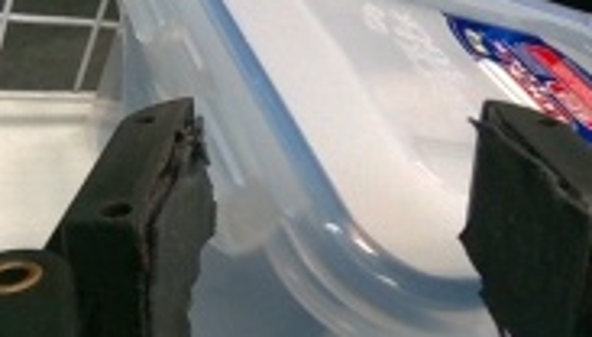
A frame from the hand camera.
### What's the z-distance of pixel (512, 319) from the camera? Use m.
I'd estimate 0.099 m.

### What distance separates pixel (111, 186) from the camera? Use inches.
That's 3.3 in.

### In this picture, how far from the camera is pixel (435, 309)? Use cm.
That's 13.6 cm.

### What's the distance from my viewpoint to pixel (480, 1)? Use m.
Estimated at 0.355 m.

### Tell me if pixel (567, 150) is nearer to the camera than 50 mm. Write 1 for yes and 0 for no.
0

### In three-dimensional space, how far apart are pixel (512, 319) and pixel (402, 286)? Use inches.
approx 1.4 in

